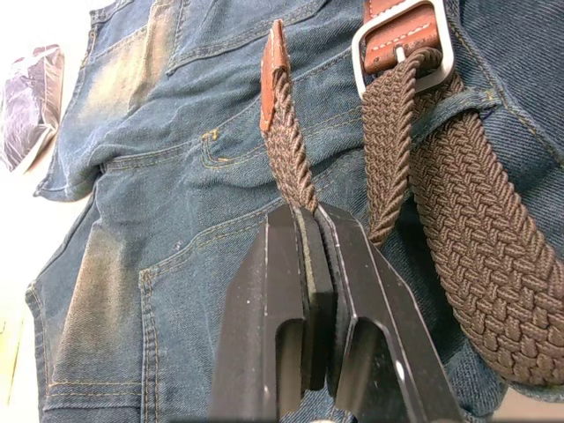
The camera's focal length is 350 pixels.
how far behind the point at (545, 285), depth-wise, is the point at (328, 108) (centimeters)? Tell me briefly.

Around 11.1 cm deeper.

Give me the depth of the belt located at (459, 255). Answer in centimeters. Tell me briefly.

Estimated at 10.4 cm.

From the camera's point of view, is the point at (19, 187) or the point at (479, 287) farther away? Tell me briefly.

The point at (19, 187) is more distant.

